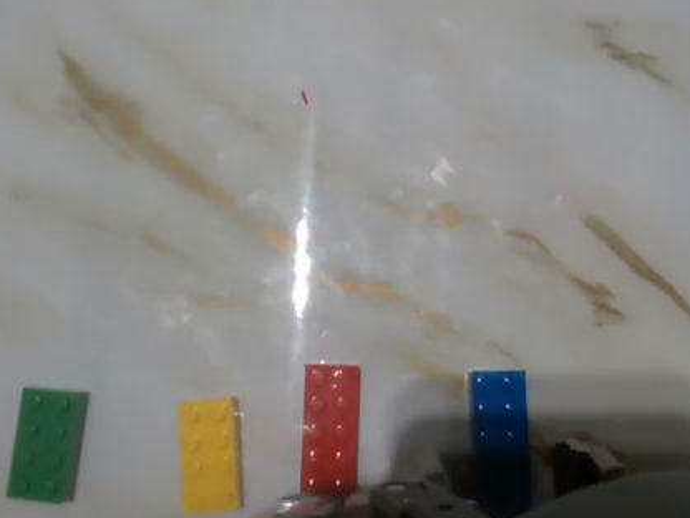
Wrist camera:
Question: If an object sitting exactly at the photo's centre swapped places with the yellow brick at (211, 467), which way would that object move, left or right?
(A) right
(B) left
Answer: B

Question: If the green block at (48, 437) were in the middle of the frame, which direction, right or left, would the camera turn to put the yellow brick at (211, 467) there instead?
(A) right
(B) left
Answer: A

